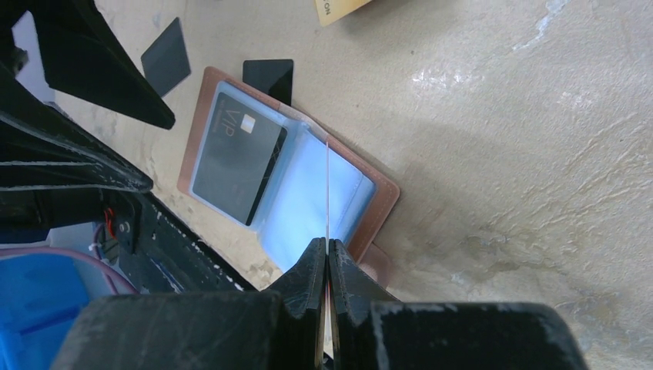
lens-to-pixel <312, 197> distance (inches)	8
lens-to-pixel <530, 235> distance (inches)	6
lens-to-pixel <98, 289> distance (inches)	21
lens-to-pixel <492, 100> distance (inches)	6
lens-to-pixel <411, 161> distance (inches)	7
lens-to-pixel <206, 190> distance (inches)	10
depth to pixel <267, 116> (inches)	8
